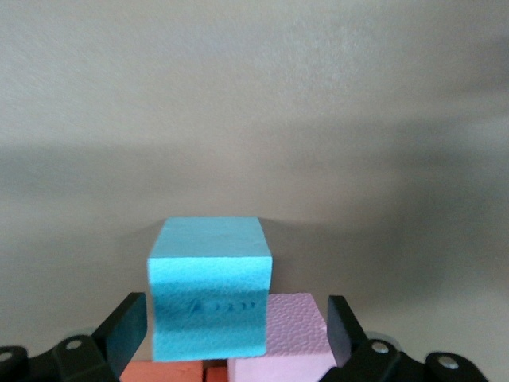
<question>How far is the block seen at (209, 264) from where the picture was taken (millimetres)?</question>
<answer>144 millimetres</answer>
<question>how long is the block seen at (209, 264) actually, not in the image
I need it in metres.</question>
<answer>0.080 metres</answer>
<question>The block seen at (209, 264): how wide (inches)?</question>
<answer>2.2 inches</answer>
